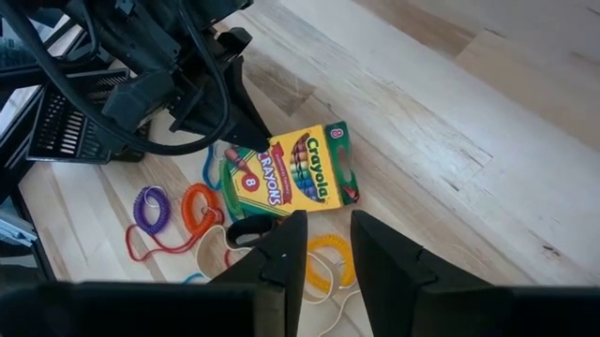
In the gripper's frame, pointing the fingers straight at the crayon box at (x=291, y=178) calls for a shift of 2 cm to the left and 4 cm down.
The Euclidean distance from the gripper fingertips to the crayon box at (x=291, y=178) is 16 cm.
